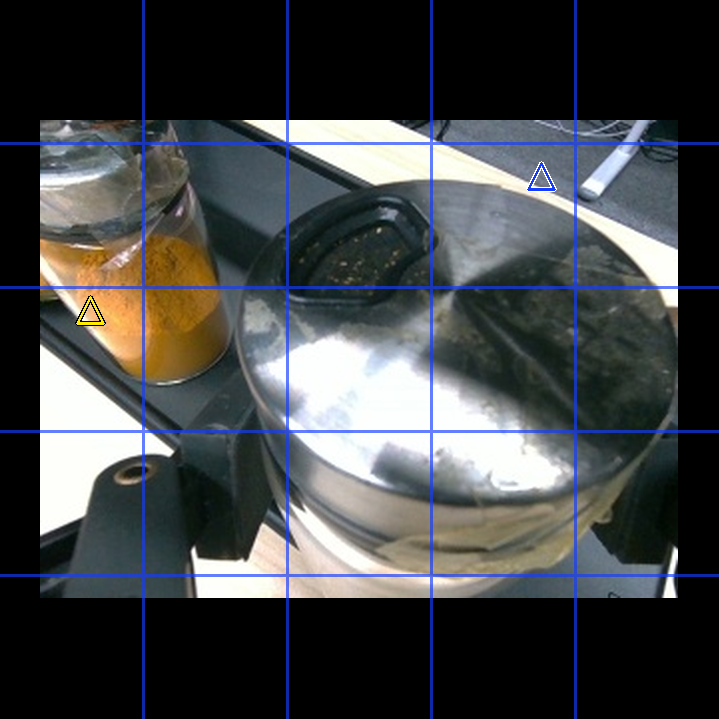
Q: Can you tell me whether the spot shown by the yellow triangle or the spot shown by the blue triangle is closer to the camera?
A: The spot shown by the yellow triangle, it seems.
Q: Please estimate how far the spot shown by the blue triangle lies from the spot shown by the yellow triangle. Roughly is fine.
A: Close to 162 cm.
